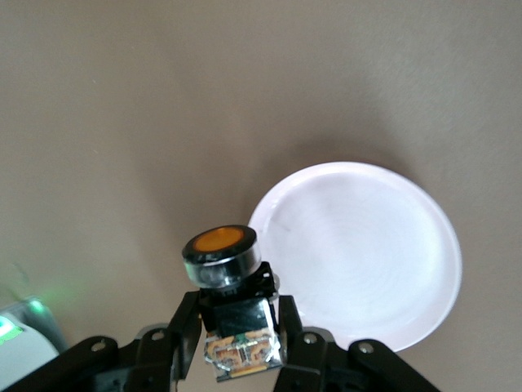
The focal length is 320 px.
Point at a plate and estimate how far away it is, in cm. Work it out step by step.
Location: (357, 242)
Endpoints: (320, 165), (408, 346)
Size in the image = sqrt((408 - 320)^2 + (346 - 165)^2) = 201 px
Real size: about 17.9 cm
Distance from the camera = focal length * real size / size in the image = 320 * 17.9 / 201 = 28.5 cm
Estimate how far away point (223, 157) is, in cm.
31.6
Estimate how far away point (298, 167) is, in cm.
29.3
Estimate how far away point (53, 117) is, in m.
0.381
